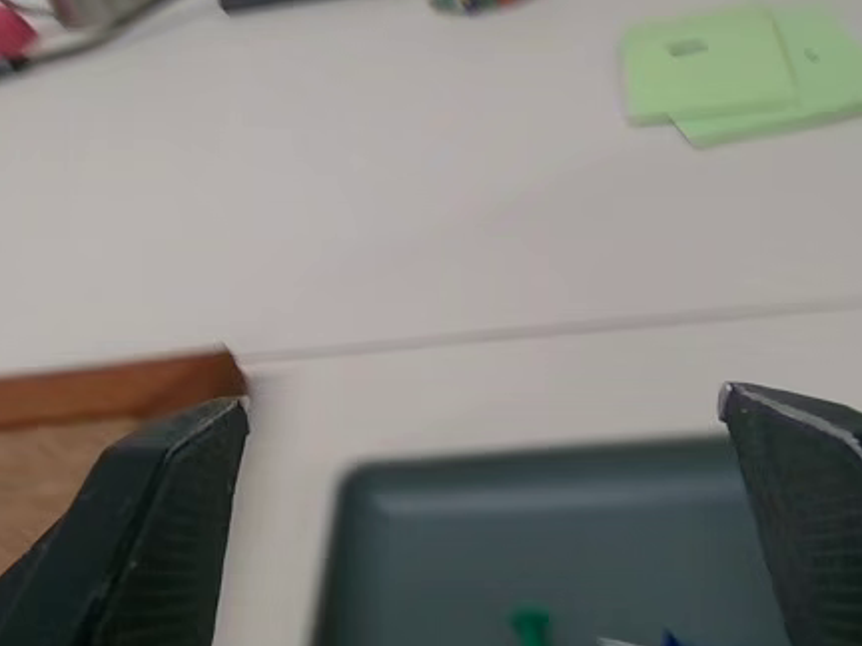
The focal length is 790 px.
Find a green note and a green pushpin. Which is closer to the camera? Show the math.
Green note: pixel (707, 64), depth ≈ 27.8 cm
Green pushpin: pixel (529, 623), depth ≈ 14.0 cm
Depths: 14.0 < 27.8
Closer to the camera: green pushpin
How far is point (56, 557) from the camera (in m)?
0.064
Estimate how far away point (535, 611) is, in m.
0.142
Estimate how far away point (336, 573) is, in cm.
15.2
